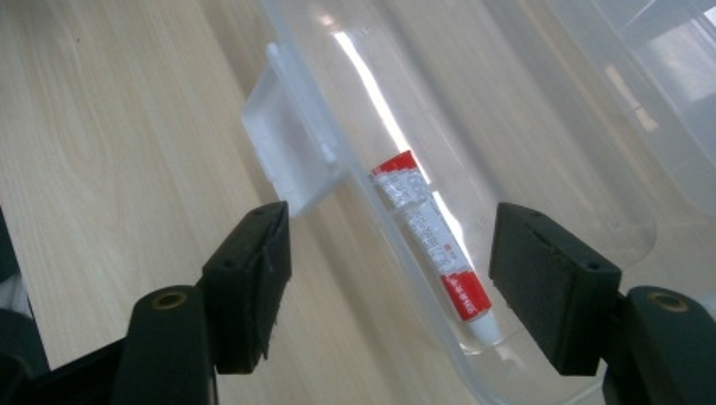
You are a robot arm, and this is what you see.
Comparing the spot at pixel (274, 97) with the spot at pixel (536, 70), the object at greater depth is the spot at pixel (536, 70).
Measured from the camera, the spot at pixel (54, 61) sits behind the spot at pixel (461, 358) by four centimetres.
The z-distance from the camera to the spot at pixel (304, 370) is twenty-two centimetres.
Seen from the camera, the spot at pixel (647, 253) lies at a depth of twenty-four centimetres.
